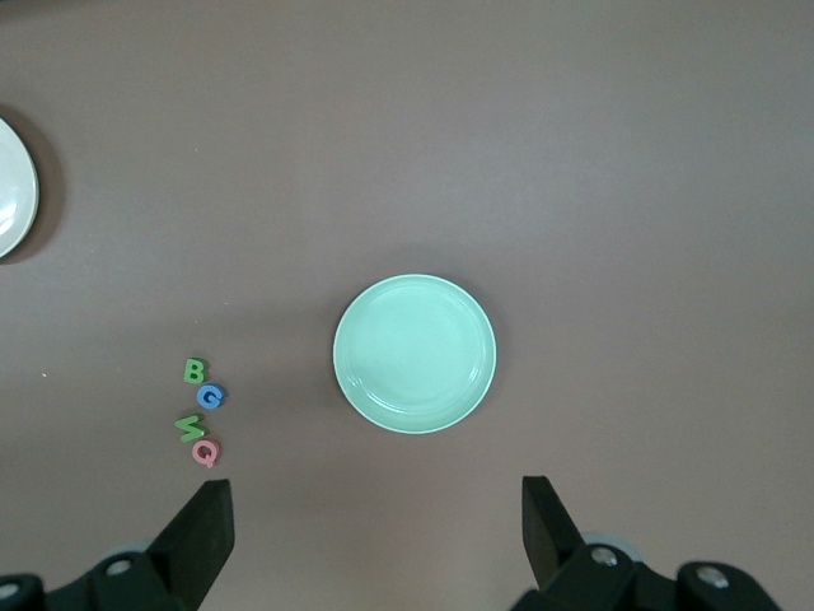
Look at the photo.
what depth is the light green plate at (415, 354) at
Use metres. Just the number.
0.621
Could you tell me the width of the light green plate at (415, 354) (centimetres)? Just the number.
20.0
